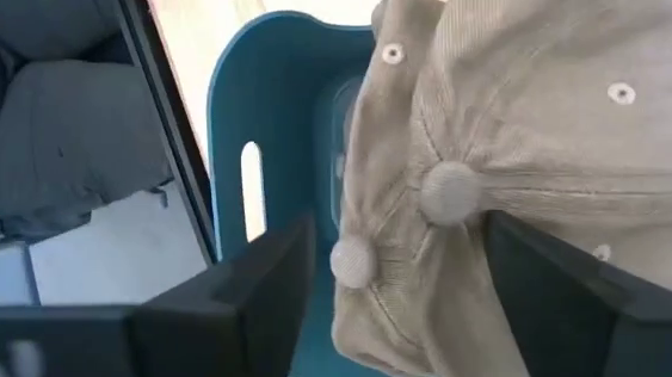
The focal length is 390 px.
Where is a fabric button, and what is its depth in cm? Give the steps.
Pixel: (449, 196)
Edge pixels: (450, 161), (450, 224)
Size in pixels = 224 - 161 = 63 px
Real size ~ 1.7 cm
Depth = focal length * real size / size in pixels = 390 * 1.7 / 63 = 10.5 cm
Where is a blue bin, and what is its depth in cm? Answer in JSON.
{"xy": [293, 63], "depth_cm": 22.3}
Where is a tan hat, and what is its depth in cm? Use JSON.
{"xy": [537, 113], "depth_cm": 11.0}
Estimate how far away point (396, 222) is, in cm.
11.3
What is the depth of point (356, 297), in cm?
11.8
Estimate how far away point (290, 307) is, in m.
0.079
